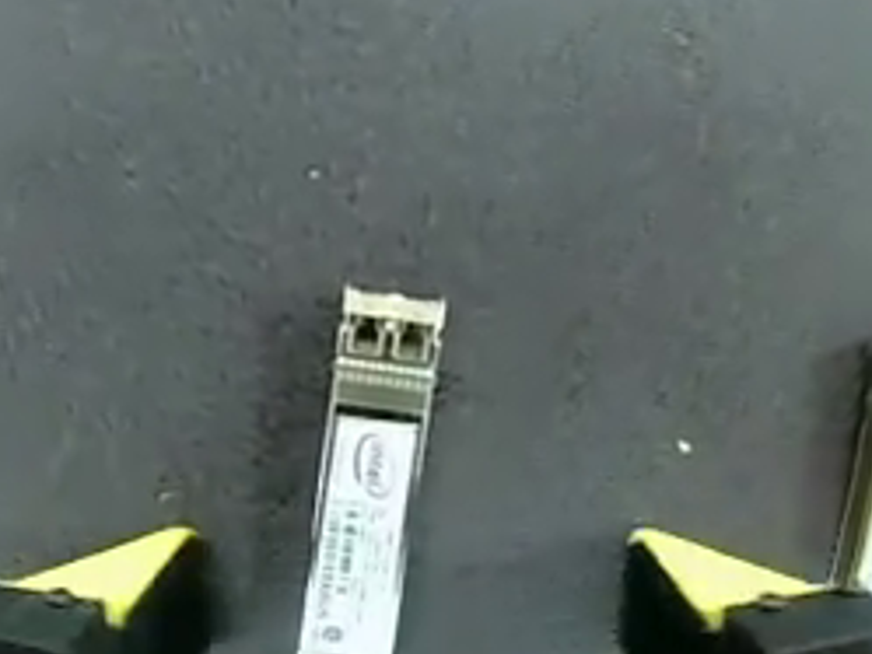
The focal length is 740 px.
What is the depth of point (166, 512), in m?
0.103
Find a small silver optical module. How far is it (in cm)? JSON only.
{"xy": [372, 526], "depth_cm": 9.7}
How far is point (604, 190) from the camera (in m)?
0.112
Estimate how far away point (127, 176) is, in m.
0.108
